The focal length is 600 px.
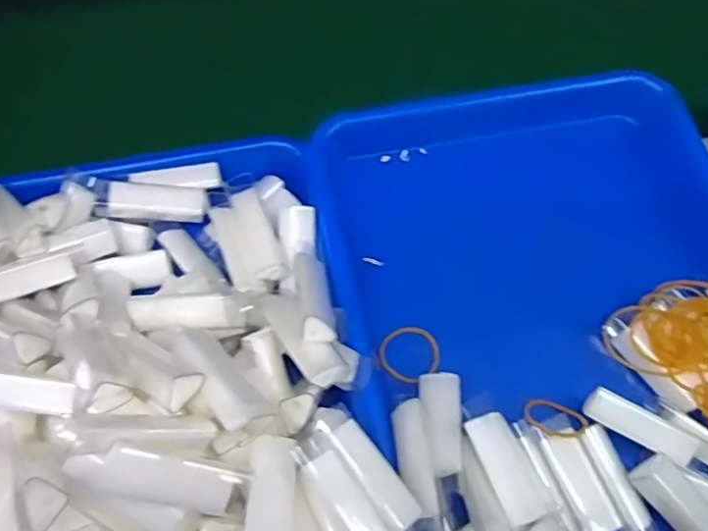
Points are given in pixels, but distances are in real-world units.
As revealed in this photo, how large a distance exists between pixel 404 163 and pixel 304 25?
0.355 meters

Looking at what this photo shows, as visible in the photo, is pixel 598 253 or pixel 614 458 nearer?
pixel 614 458

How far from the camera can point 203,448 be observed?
27.1 centimetres

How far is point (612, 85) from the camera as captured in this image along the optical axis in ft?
1.357

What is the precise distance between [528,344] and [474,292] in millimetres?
46

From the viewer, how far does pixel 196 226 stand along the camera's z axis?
0.386 m

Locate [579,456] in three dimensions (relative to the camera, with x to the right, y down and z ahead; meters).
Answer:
(0.121, 0.104, 0.329)

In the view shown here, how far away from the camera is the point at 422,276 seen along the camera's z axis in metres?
0.393

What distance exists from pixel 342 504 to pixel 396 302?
0.143 metres

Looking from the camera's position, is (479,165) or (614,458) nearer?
(614,458)

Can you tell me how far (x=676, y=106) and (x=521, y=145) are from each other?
95 millimetres

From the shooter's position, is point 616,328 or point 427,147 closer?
point 616,328

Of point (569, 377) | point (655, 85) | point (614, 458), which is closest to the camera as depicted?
point (614, 458)

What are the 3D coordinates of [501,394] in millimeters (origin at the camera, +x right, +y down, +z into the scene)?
(85, 75, 352)

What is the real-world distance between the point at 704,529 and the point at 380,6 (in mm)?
615

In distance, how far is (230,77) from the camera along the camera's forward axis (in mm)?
674

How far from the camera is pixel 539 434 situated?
33.1cm

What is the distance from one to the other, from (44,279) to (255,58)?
428 millimetres

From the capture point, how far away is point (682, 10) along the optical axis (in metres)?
0.708

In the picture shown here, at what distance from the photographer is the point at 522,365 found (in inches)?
14.69

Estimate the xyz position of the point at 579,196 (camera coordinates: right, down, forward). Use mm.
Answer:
(148, -44, 414)

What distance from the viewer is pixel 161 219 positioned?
1.244 ft

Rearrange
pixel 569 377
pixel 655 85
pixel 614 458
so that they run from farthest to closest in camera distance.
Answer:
1. pixel 655 85
2. pixel 569 377
3. pixel 614 458
